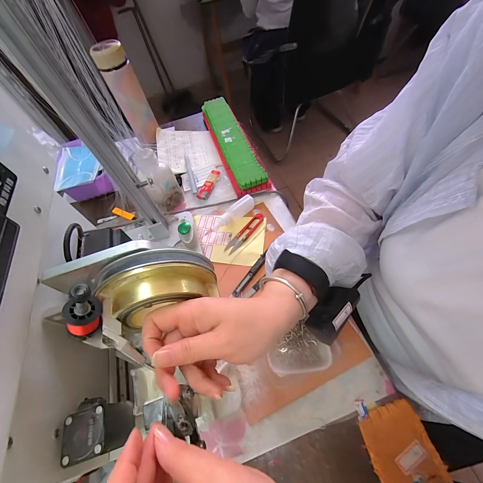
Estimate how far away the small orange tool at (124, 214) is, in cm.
51.6
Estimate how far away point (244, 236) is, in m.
0.441
